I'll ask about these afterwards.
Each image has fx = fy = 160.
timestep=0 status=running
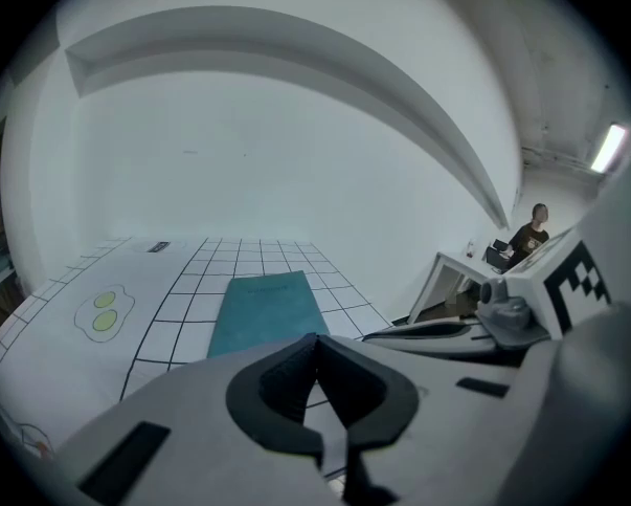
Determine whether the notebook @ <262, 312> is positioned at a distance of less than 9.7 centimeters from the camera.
no
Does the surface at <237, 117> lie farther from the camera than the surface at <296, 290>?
yes
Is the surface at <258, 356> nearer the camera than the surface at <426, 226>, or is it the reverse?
The surface at <258, 356> is closest.
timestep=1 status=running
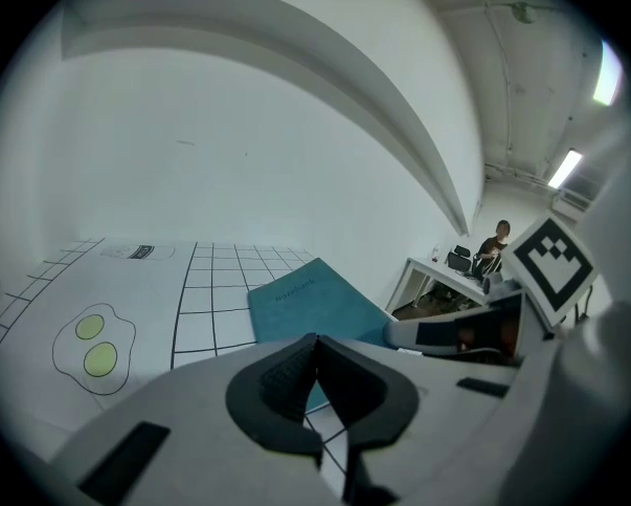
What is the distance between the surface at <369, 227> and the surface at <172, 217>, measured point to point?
Roughly 85.6 centimeters.
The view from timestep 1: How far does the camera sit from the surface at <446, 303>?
That's 262.3 centimeters.
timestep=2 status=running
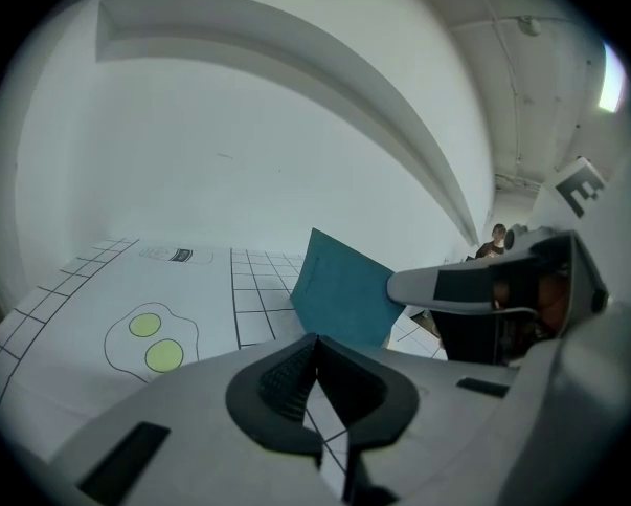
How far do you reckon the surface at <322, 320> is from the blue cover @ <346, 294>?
Roughly 5.7 centimeters.
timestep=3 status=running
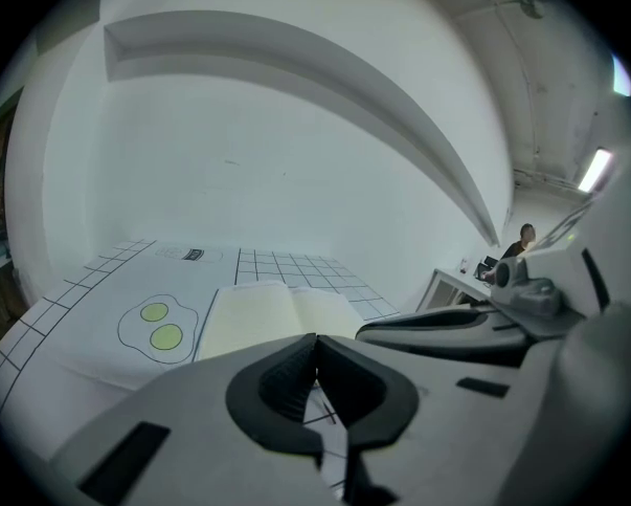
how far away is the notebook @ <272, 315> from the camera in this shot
The camera is 26.1 centimeters from the notebook @ <272, 315>.
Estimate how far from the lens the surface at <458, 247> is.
About 132.2 centimeters.
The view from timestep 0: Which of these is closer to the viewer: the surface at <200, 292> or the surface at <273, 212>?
The surface at <200, 292> is in front.
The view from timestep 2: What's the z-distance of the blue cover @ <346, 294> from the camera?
17.6 centimeters.
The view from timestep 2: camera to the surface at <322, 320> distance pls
20.4 centimeters.
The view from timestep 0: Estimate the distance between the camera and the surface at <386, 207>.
It's 72.4 centimeters away.
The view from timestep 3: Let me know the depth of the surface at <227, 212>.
Maybe 47.7 centimeters.
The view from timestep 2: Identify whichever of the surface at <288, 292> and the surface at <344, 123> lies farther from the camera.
The more distant is the surface at <344, 123>.
